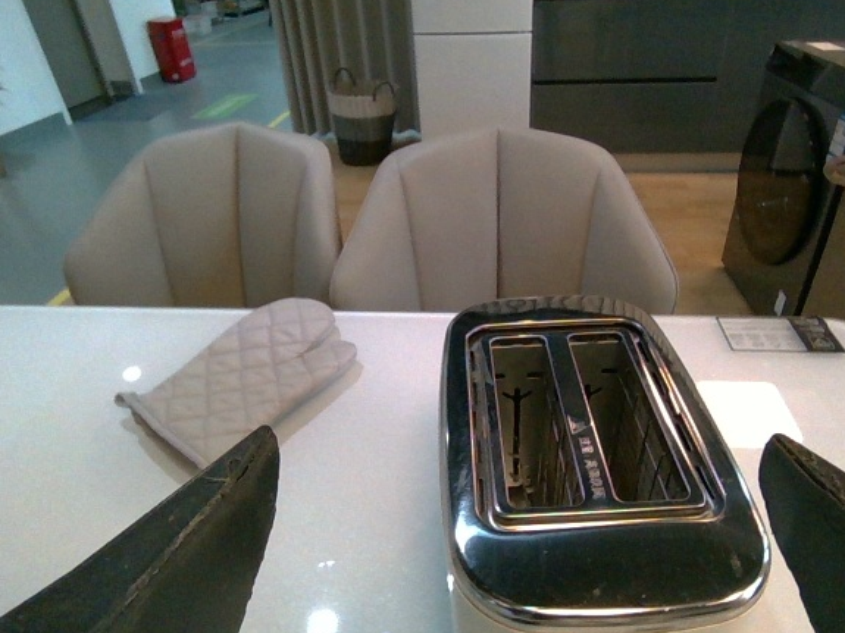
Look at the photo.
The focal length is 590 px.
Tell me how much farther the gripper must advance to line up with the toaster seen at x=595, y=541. Around 105 mm.
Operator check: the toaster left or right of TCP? Right.
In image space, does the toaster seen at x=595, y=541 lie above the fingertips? No.
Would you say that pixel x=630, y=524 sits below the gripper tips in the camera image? Yes.
